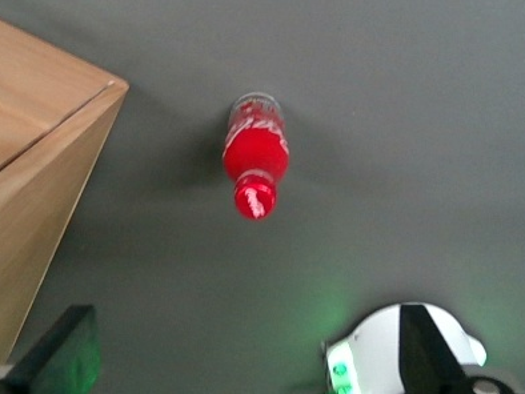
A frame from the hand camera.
In the tool frame, the small red coke bottle at [253, 157]'s up/down displacement from the approach line is one centimetre up.
Ignoring sideways offset, the small red coke bottle at [253, 157] is ahead of the fingertips along the gripper's pointing direction by twenty-two centimetres.
